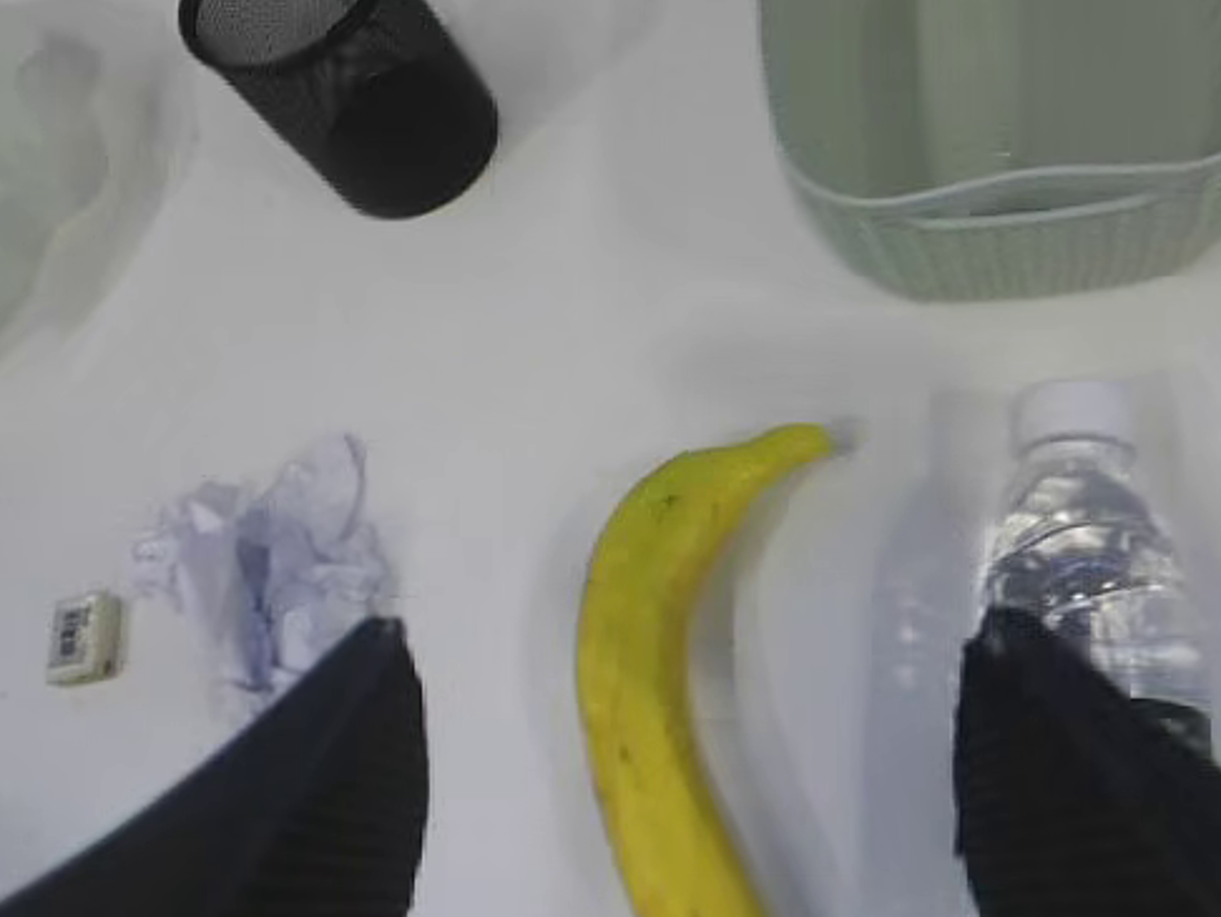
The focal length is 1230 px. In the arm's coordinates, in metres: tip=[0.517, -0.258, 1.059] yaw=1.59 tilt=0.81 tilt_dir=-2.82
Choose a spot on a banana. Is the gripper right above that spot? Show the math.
Banana: at (692, 890)
Going straight down, the gripper lands at: (947, 764)
Error right in the picture ≈ -0.070 m
Error up in the picture ≈ -0.033 m
Picture right, in the arm's axes = (cos(yaw), sin(yaw)) = (cos(1.59), sin(1.59)) = (-0.019, 1.000)
Picture up, in the arm's axes = (-sin(yaw), cos(yaw)) = (-1.000, -0.019)
Move = error right * picture right + error up * picture up = -0.070 * (-0.019, 1.000) + (-0.033) * (-1.000, -0.019) = (0.034, -0.069) m
Goal = tip + move = (0.517, -0.258) + (0.034, -0.069) = (0.551, -0.327) m
Distance to move = sqrt(0.034^2 + (-0.069)^2) = 0.077 m
Lined up (within 0.02 m)? 0.077 >= 0.02, so no
